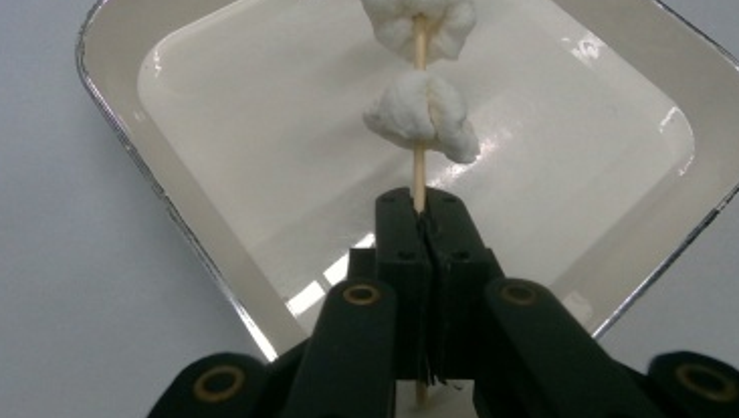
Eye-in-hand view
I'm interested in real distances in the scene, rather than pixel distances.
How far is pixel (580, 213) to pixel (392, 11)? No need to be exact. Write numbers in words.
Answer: eight centimetres
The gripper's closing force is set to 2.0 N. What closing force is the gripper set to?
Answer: The gripper's closing force is set to 2.0 N.
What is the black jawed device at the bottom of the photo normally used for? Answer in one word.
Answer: Gripping
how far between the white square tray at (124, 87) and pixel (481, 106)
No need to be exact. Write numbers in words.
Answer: ten centimetres
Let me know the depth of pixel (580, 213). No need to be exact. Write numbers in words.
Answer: twelve centimetres
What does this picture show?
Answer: A black gripper holds a thin wooden stick with soft white pieces on it above a shallow white tray.
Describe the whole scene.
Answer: A shallow, glossy off-white tray with a shiny metallic-looking edge sits on a plain grey surface. In front of it, a black gripper with brass-coloured rings at its joints is closed around a thin wooden stick. Two soft, white, fluffy-looking pieces are on the stick, and light reflects off the tray.
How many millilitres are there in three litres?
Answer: There are 3000 millilitres in three litres.
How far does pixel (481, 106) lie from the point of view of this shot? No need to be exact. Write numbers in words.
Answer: thirteen centimetres
